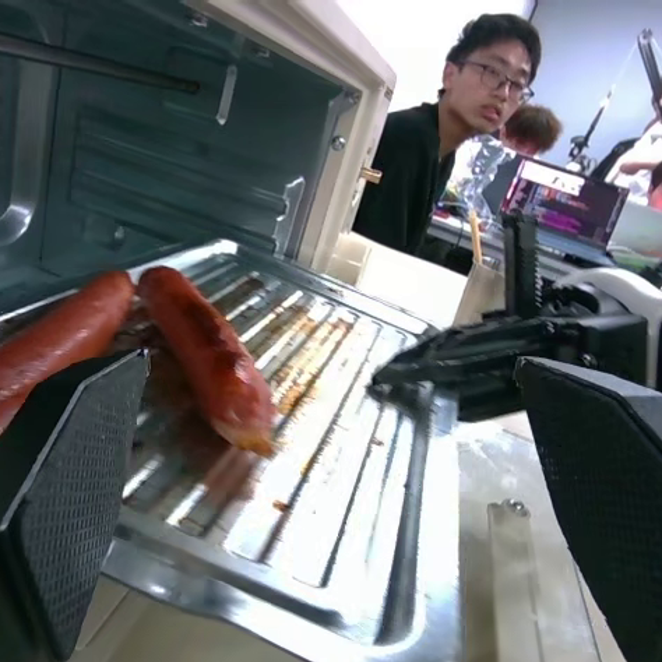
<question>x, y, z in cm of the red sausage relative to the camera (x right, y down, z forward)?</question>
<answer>(-2.1, 2.0, 18.8)</answer>
